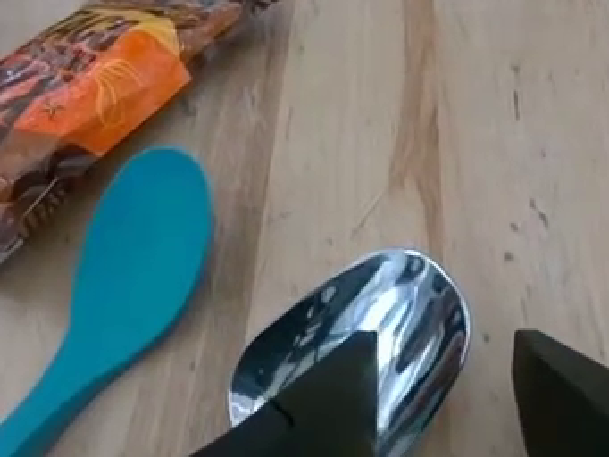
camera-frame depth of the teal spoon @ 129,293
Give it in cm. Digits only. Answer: 14.8
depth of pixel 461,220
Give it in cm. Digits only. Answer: 14.1
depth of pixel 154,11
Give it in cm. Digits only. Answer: 19.3
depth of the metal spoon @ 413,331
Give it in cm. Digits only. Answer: 11.0
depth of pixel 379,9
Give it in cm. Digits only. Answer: 19.2
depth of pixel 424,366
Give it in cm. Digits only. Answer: 10.7
